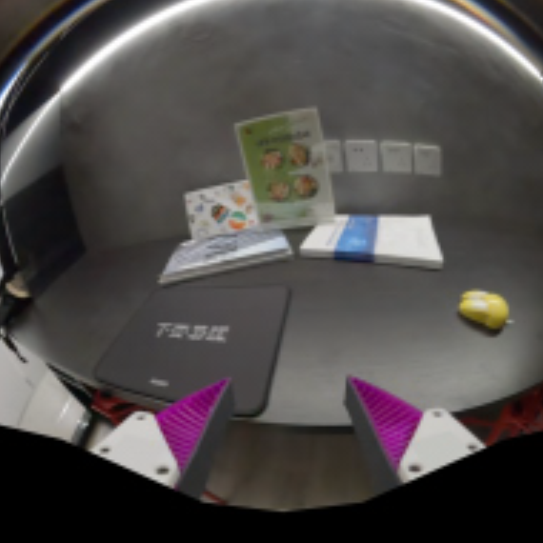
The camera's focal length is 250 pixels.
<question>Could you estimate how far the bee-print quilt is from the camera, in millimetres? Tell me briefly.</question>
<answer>I can't tell, because I don't see any bee-print quilt.</answer>
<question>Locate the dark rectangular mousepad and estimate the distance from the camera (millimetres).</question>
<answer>(187, 330), 370 millimeters</answer>
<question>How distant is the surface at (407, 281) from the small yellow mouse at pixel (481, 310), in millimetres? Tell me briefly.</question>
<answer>Looks like 155 millimeters.</answer>
